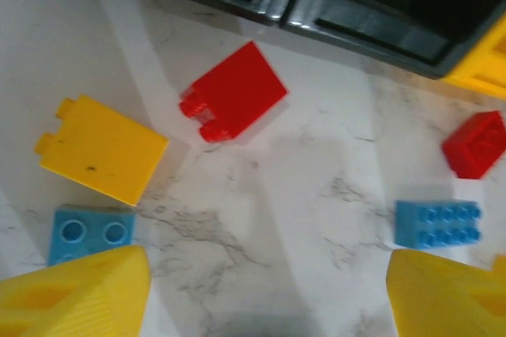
Measured along the approach axis, the fingertips are short of the legos located at (234,94) by 8.3 cm.
To point right at the legos located at (234,94), the image-frame shift for the gripper is up.
For the fingers to line up with the legos located at (234,94), the hand should shift 1.7 cm to the left.
